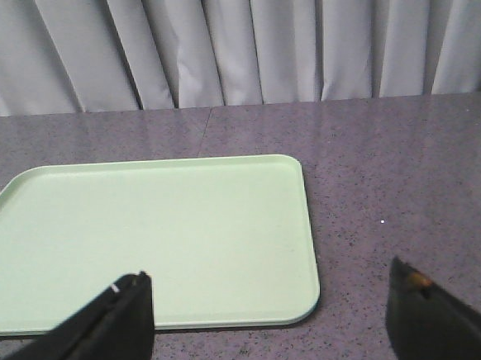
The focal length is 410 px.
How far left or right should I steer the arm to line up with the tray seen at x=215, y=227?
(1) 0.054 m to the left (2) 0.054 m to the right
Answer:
(1) 0.054 m to the left
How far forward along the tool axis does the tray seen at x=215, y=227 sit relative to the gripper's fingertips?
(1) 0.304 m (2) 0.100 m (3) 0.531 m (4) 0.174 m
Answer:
(1) 0.304 m
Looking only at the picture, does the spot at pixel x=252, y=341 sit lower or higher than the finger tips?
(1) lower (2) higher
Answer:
(1) lower
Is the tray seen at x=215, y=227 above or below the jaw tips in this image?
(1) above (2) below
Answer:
(1) above
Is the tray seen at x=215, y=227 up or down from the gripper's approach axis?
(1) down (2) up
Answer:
(1) down
